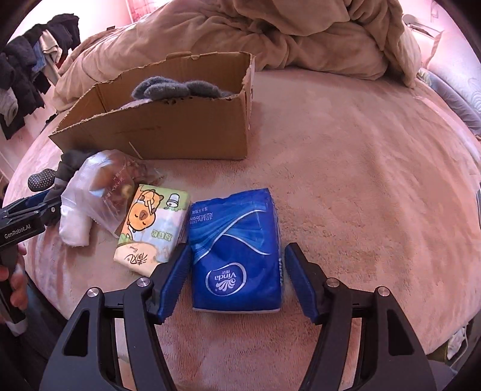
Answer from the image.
Edge to edge, how wide is the blue Vinda tissue pack located at column 234, row 249?

~5.2 centimeters.

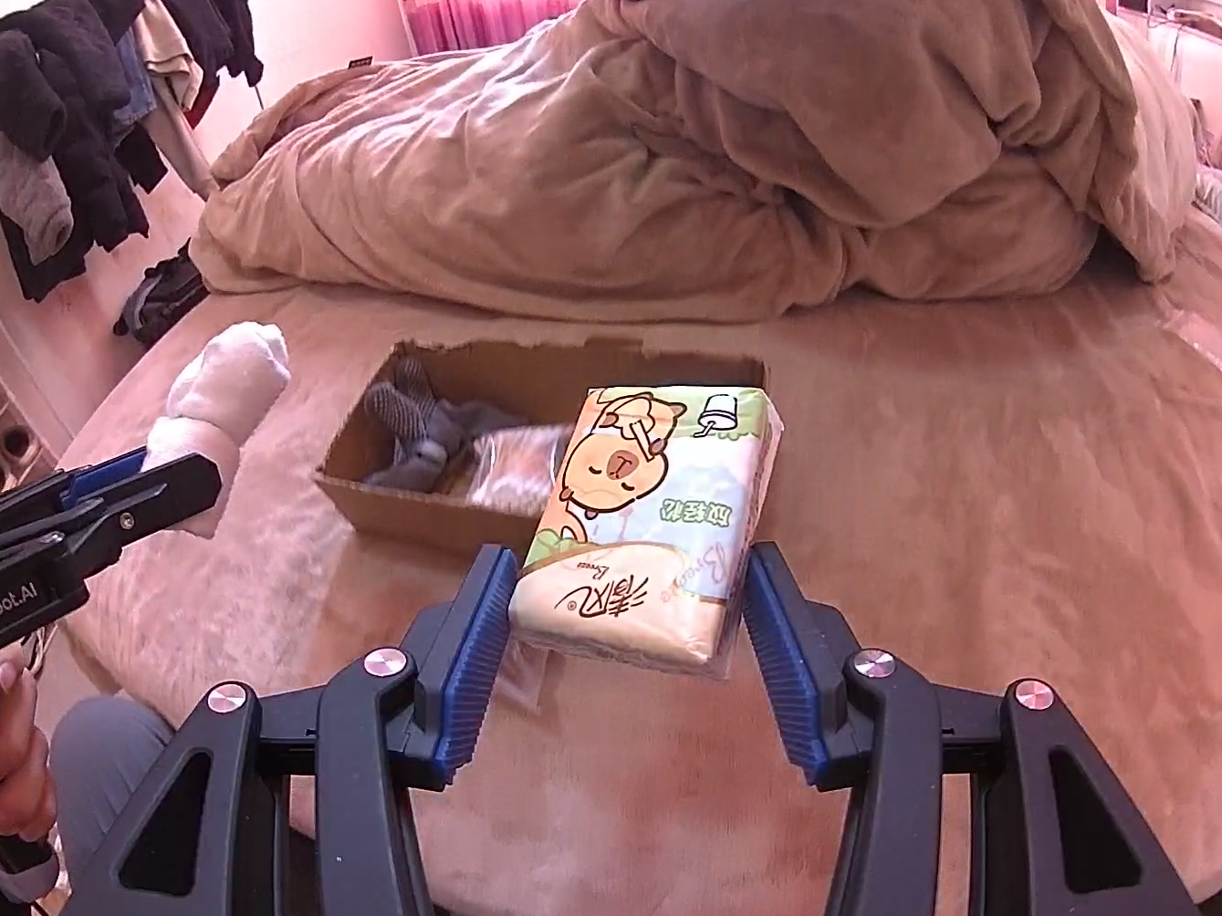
Edge to edge, how wide is the cartoon-printed tissue pack?

~4.3 centimeters.

